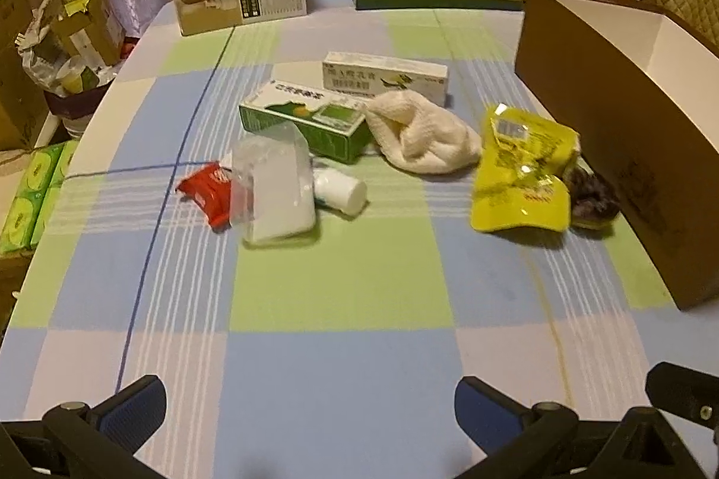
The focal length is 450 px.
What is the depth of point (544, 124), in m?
0.315
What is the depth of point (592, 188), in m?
0.297
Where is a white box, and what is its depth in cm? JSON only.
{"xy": [350, 73], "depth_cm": 40.7}
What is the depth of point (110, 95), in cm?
47.3
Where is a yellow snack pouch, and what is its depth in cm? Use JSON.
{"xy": [528, 151], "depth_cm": 31.2}
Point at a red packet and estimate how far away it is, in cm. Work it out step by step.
Position in the image: (208, 186)
Endpoints: (199, 206), (229, 179)
Size in pixels = √((229 - 199)² + (206 - 179)²) = 40 px
Physical size ≈ 3.2 cm
Distance = focal length × physical size / size in pixels = 450 × 3.2 / 40 = 36.0 cm
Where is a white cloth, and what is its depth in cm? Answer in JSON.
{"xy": [423, 138], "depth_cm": 33.2}
